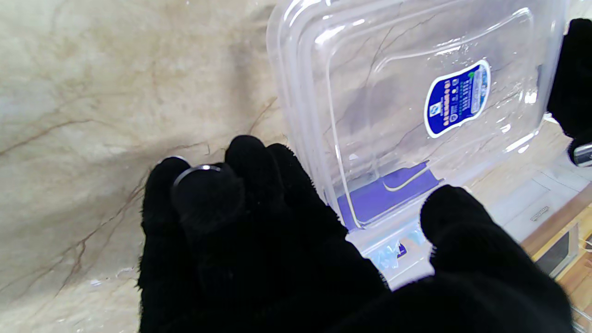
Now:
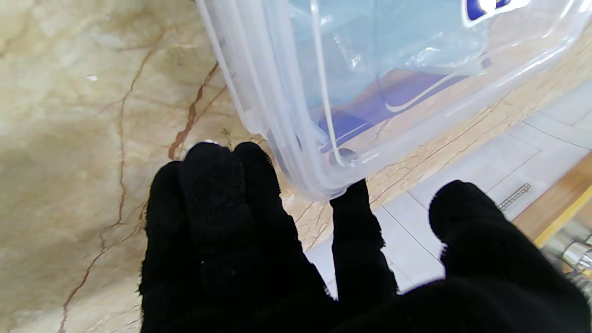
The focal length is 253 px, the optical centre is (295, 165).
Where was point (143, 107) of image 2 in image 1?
hidden
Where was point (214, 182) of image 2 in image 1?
on the gripper
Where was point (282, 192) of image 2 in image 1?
hidden
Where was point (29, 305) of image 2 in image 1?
out of view
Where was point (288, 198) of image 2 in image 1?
hidden
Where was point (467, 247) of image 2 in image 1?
on the gripper
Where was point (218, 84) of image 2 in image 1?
hidden
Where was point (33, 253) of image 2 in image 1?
out of view
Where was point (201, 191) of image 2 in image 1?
on the gripper
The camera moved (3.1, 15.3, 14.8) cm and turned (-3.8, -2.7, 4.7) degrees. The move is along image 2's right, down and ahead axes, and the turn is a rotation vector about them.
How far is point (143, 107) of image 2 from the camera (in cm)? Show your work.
Same point in image 1: hidden, so can't triangulate
Estimated depth ~ 13.2 cm
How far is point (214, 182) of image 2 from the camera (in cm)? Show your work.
Same point in image 1: it moves with the camera, so can't triangulate
Estimated depth ~ 8.7 cm
